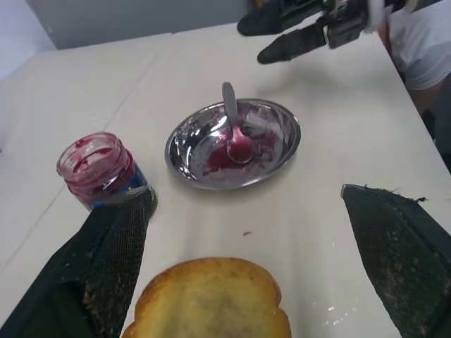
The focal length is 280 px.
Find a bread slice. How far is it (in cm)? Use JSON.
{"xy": [211, 303], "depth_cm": 18.1}
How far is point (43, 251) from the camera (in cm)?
26.3
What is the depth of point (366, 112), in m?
0.307
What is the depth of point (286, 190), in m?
0.253
